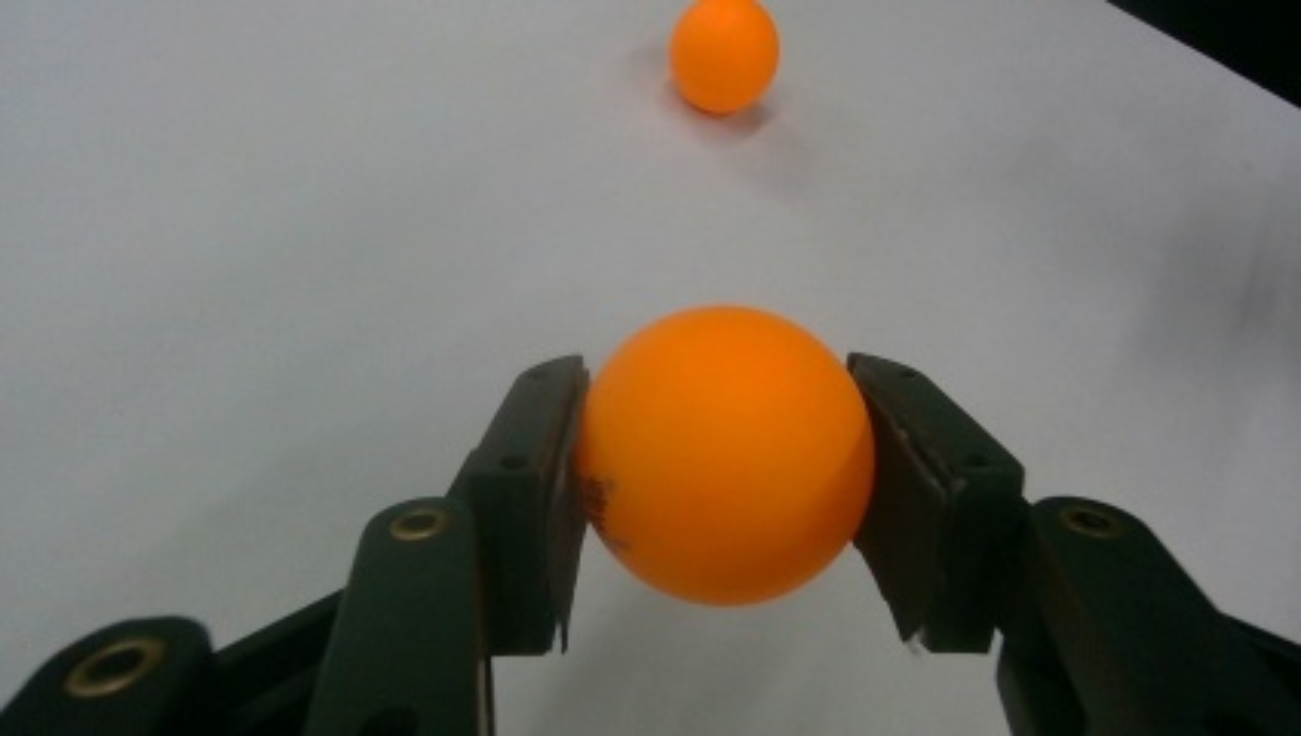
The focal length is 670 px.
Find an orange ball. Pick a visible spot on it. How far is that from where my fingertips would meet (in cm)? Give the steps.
Where the fingertips would meet: at (707, 412), depth ≈ 11.4 cm
Orange ball: at (725, 455), depth ≈ 6.6 cm
Forward = object depth - fingertip depth = 6.6 - 11.4 = -4.8 cm
Right of the fingertips ≈ -0.2 cm
Down from the fingertips ≈ 0.1 cm
Total distance = sqrt(forward^2 + right^2 + down^2) = sqrt((-4.8)^2 + (-0.2)^2 + 0.1^2) = 4.8 cm
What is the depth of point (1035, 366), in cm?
22.2
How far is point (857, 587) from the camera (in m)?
0.17
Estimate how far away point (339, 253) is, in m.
0.19
